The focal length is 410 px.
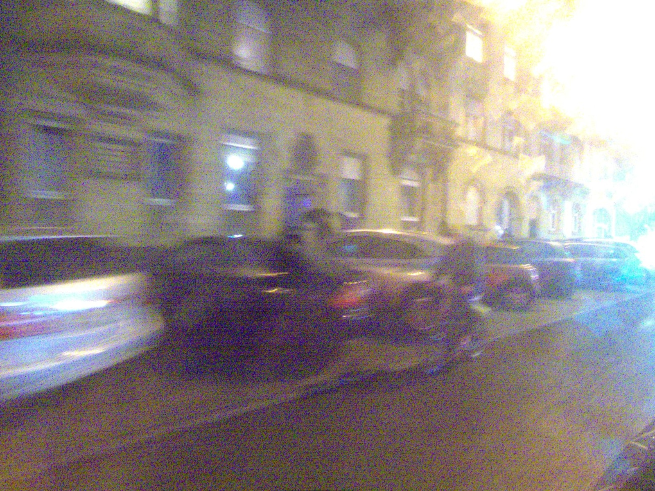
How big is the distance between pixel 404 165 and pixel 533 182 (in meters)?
10.8

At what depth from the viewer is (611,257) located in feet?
41.8

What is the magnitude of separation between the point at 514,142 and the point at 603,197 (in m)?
11.3

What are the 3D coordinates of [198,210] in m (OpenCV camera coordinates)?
(-3.29, -0.85, 10.24)

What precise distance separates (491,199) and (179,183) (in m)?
15.0

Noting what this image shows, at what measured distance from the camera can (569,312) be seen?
8910mm

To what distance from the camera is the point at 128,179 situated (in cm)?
914

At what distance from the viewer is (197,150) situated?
10.1 metres

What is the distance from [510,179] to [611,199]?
1463 cm

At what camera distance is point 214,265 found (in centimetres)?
513

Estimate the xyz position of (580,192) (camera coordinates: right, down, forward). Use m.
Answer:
(16.49, -3.36, 26.94)

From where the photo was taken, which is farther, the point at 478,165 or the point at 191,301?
the point at 478,165

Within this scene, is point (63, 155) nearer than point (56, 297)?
No

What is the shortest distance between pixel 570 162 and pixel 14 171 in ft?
91.6

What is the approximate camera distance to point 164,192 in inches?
404

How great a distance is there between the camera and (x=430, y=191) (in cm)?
1648

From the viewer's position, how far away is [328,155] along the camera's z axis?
42.5 feet

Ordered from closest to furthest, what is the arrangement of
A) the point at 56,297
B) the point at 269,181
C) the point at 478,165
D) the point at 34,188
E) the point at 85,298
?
the point at 56,297 → the point at 85,298 → the point at 34,188 → the point at 269,181 → the point at 478,165

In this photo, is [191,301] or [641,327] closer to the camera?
[191,301]

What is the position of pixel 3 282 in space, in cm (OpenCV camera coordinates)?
(-223, 25, 274)

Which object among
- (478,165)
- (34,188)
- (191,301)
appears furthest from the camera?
(478,165)

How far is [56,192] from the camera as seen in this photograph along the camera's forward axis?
27.8 feet

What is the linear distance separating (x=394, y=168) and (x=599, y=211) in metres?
21.9
